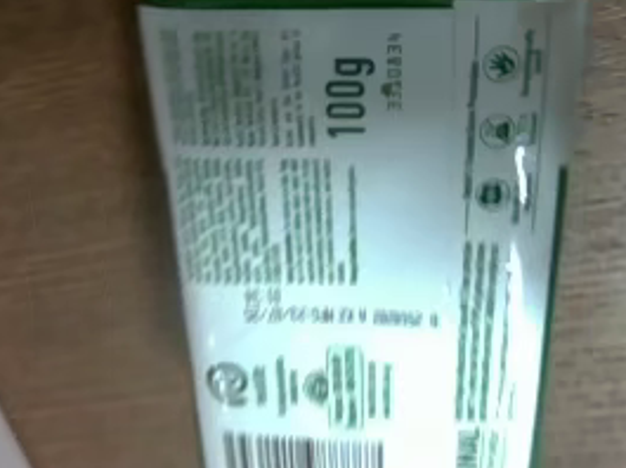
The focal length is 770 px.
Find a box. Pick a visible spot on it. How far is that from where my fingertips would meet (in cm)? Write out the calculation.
Where the fingertips would meet: pixel (319, 404), depth ≈ 9.5 cm
Box: pixel (367, 74), depth ≈ 9.5 cm
Forward = object depth - fingertip depth = 9.5 - 9.5 = 0.0 cm
Right of the fingertips ≈ 0.6 cm
Down from the fingertips ≈ -4.1 cm
Distance = √(forward² + right² + down²) = √(0.0² + 0.6² + (-4.1)²) = 4.1 cm
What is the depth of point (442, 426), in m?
0.116
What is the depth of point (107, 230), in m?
0.142
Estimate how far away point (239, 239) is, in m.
0.107
